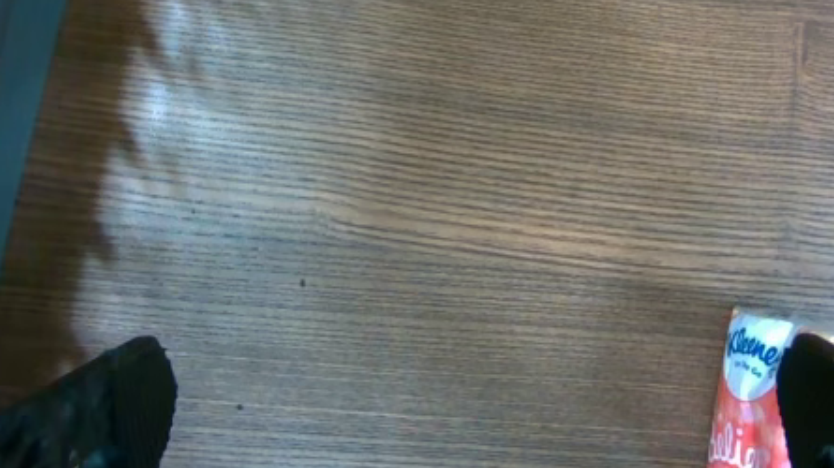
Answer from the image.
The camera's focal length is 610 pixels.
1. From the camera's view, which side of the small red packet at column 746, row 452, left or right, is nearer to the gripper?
left
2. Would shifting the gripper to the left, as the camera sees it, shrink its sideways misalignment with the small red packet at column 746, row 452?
no
